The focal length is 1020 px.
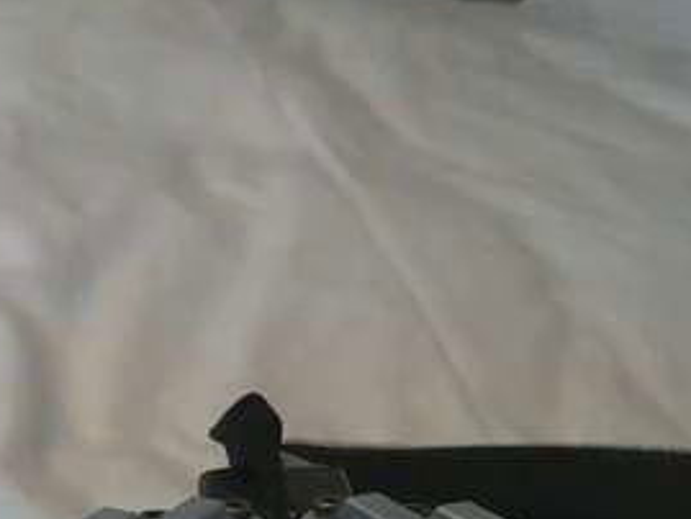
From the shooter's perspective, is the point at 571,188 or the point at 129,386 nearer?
the point at 129,386

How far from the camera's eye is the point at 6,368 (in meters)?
0.34

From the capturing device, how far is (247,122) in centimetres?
66.6

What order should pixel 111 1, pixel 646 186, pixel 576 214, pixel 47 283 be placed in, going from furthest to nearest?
pixel 111 1 > pixel 646 186 > pixel 576 214 > pixel 47 283

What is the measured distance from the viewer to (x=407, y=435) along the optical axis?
36.5 centimetres

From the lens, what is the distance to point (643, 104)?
0.95 m

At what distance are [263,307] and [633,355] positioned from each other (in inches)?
6.76

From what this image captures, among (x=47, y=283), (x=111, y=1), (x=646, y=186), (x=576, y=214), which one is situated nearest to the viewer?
(x=47, y=283)

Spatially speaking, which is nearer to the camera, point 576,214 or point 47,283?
point 47,283

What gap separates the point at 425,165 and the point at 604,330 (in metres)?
0.21

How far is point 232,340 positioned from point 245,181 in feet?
0.60

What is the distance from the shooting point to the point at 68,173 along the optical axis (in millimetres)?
520

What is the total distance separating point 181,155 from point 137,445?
0.979ft

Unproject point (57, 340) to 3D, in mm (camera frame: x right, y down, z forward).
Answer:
(-107, 30, 369)

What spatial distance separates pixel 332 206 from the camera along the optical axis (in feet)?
1.79

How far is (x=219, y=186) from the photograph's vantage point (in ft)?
1.81

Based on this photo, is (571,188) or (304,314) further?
(571,188)

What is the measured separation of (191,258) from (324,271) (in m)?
0.06

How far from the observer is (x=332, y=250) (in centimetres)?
48.9

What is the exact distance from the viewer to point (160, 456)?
0.32m

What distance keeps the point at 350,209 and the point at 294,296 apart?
11.7 cm

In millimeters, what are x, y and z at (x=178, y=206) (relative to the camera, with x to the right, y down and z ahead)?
(-84, -27, 506)

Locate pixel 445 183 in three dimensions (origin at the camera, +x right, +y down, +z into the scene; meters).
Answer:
(0.059, -0.046, 0.633)
